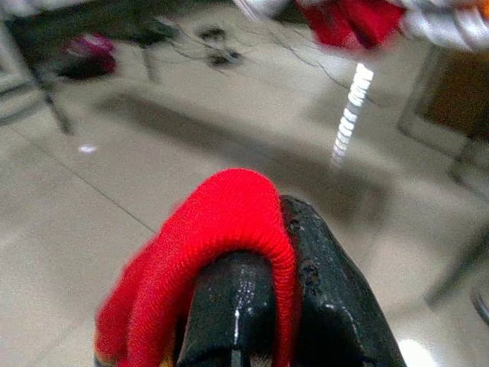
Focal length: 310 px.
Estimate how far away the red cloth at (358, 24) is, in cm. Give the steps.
Physical span ≈ 13.4 cm
Opposite edges: (309, 24), (397, 24)
Span in pixels = 397 − 309 = 88 px
Depth = focal length × physical span / span in pixels = 310 × 13.4 / 88 = 47.2 cm
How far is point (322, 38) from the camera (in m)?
0.495
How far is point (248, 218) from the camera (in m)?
0.064
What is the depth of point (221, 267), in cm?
5.9
